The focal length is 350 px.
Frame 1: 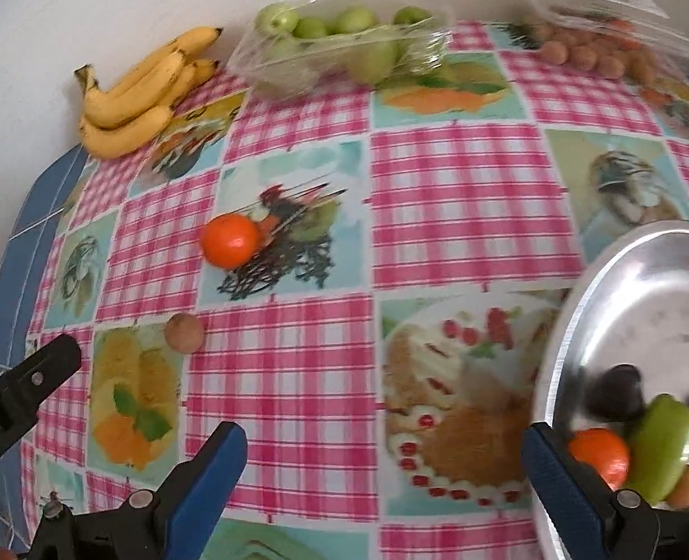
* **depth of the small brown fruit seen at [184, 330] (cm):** 19.5
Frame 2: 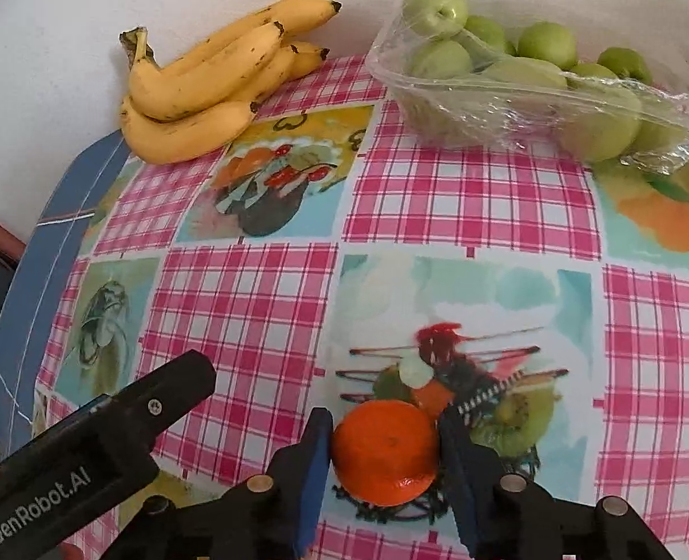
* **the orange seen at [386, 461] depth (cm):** 9.5
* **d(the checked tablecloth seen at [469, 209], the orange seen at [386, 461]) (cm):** 11.8
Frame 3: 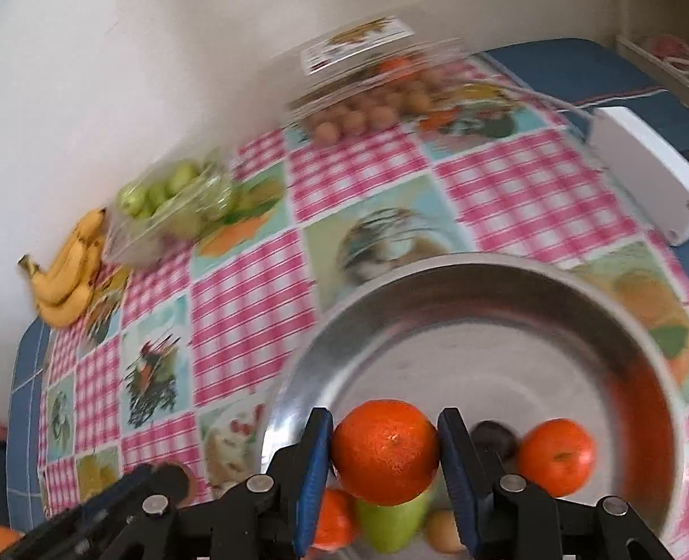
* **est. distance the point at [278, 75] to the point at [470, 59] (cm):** 23.5
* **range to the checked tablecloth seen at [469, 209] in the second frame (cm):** 15.6
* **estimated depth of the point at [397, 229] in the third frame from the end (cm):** 20.6
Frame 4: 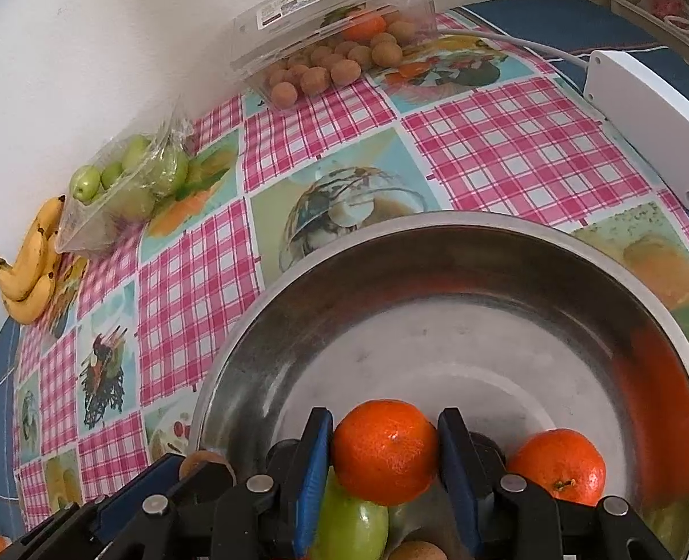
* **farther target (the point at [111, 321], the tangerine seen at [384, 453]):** point at [111, 321]
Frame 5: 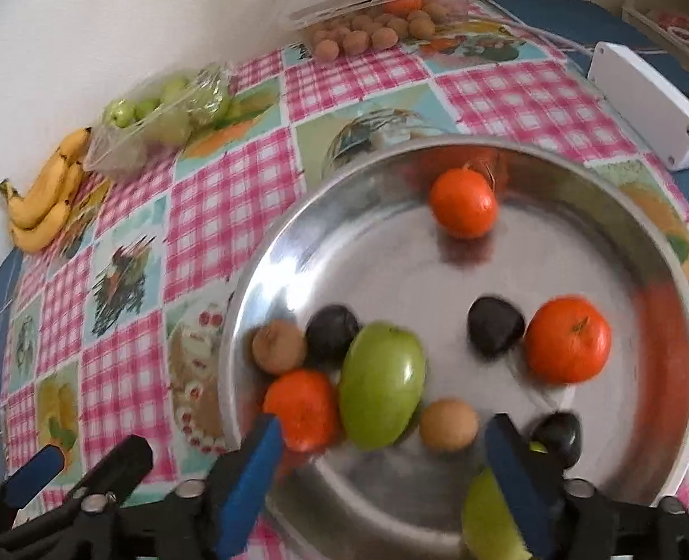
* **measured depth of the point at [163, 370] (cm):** 21.4
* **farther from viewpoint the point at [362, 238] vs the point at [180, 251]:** point at [180, 251]
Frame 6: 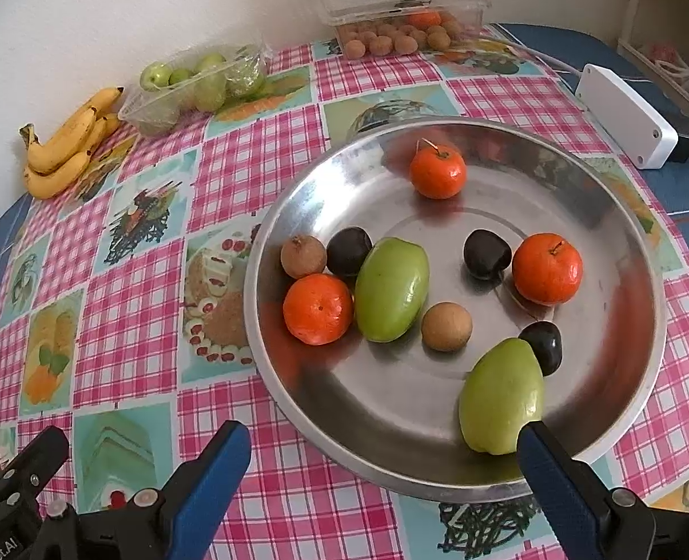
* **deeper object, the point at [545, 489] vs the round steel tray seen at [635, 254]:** round steel tray seen at [635, 254]
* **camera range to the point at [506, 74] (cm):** 29.4
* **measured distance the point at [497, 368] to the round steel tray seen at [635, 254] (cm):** 11.7
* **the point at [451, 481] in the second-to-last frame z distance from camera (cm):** 13.6
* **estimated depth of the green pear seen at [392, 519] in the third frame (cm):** 13.6
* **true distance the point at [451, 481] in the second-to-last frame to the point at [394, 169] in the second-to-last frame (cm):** 16.4
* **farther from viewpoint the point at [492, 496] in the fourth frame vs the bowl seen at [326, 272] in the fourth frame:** bowl seen at [326, 272] in the fourth frame
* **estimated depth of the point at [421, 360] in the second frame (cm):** 13.5
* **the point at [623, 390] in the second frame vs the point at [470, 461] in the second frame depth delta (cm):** 2.2
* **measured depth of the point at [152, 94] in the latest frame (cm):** 35.9
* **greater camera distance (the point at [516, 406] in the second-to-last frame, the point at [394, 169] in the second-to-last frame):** point at [394, 169] in the second-to-last frame
